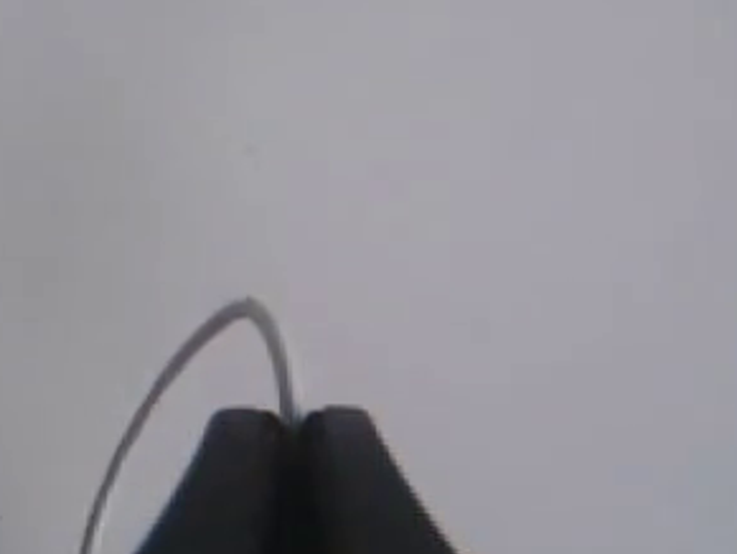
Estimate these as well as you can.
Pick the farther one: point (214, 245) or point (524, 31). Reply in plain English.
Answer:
Probably point (214, 245).
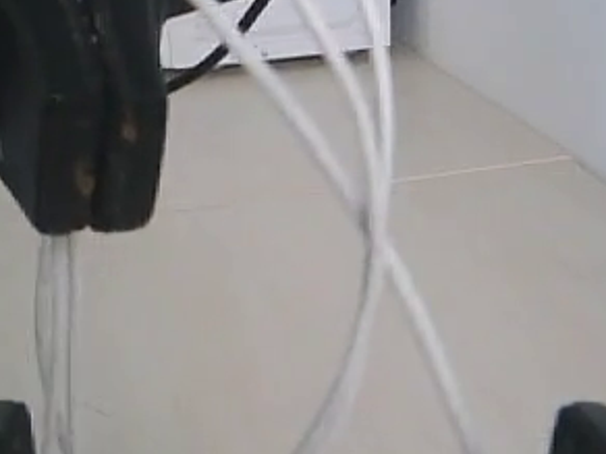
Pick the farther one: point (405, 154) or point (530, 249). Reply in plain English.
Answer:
Probably point (405, 154).
